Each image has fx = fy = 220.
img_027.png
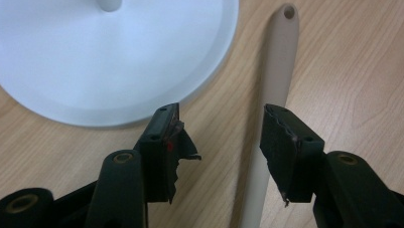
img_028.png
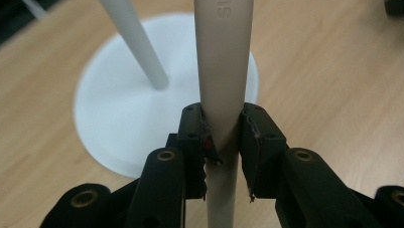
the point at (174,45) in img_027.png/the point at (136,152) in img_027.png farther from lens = point at (174,45) in img_027.png
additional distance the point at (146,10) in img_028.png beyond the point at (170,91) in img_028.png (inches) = 2.9
